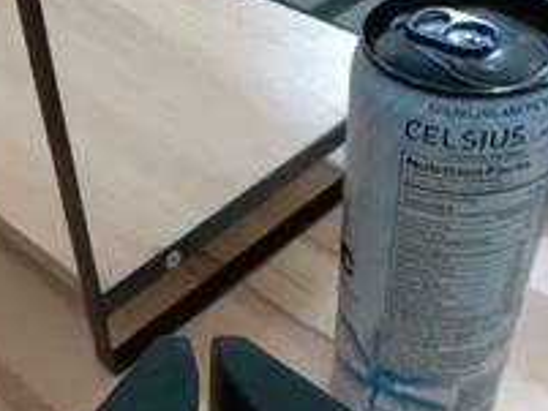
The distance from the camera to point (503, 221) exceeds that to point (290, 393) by 152mm.
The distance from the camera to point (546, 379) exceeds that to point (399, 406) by 50mm.
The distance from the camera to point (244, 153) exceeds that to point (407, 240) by 130mm.
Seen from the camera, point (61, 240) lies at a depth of 339mm.
